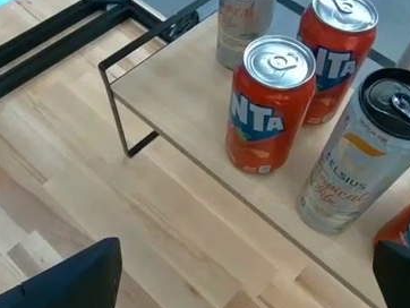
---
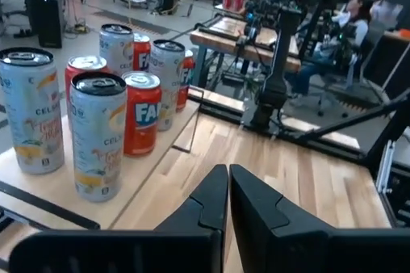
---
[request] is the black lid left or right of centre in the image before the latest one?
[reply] Right.
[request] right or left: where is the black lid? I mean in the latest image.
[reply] Left.
